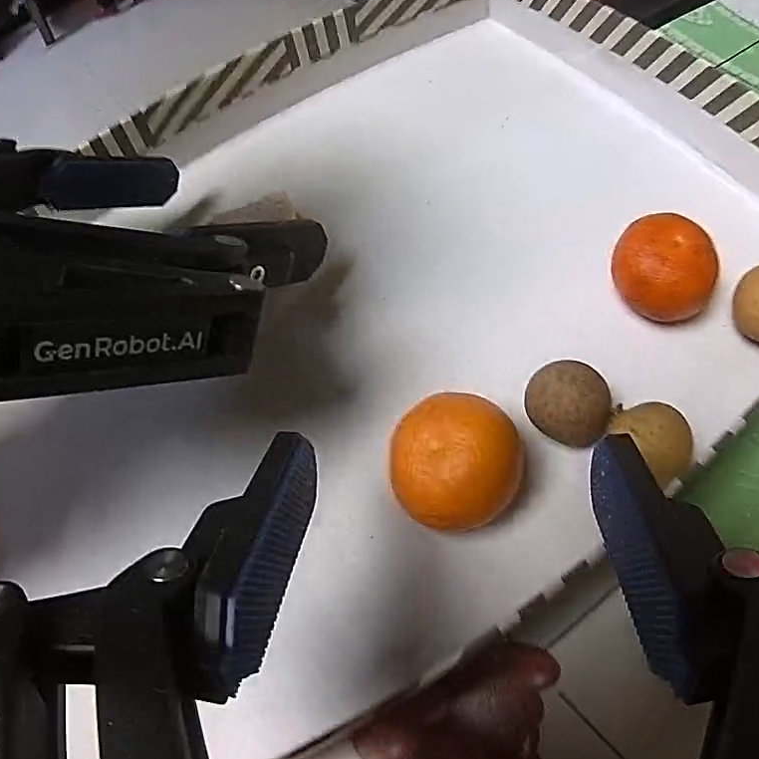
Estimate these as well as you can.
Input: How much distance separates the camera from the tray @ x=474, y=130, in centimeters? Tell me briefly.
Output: Seen from the camera, the tray @ x=474, y=130 lies at a depth of 24.5 centimeters.
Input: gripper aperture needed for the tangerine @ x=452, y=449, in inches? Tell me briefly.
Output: The real-world width of the tangerine @ x=452, y=449 is close to 1.2 inches.
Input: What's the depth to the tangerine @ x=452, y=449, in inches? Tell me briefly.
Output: From where the picture was taken, the tangerine @ x=452, y=449 is about 5.4 inches away.
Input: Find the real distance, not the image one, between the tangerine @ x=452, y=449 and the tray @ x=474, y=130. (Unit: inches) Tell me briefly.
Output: Straight-line distance, the tangerine @ x=452, y=449 to the tray @ x=474, y=130: 5.8 inches.
